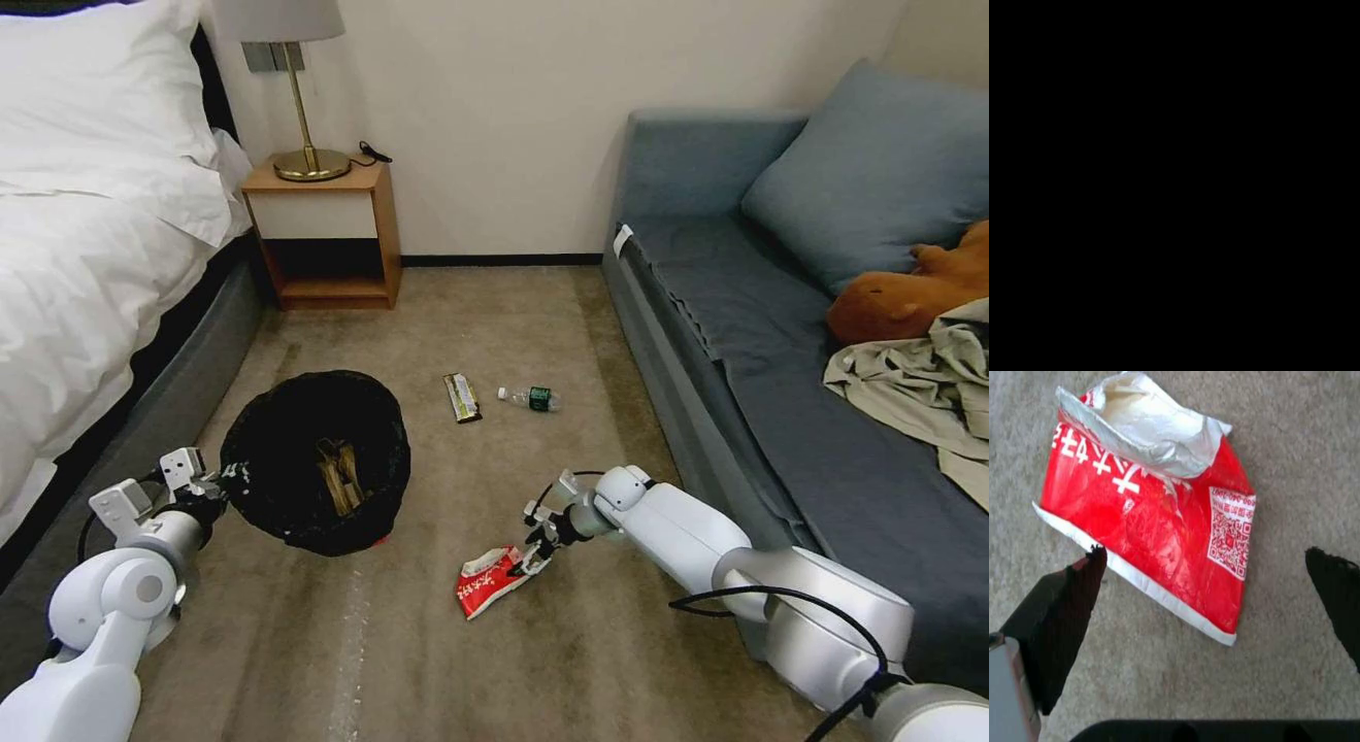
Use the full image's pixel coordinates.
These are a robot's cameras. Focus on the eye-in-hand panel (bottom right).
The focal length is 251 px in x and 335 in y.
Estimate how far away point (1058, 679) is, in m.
0.083
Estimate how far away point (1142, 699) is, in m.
0.174
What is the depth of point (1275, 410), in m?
0.160
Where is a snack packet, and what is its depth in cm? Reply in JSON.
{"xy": [1146, 525], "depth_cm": 16.4}
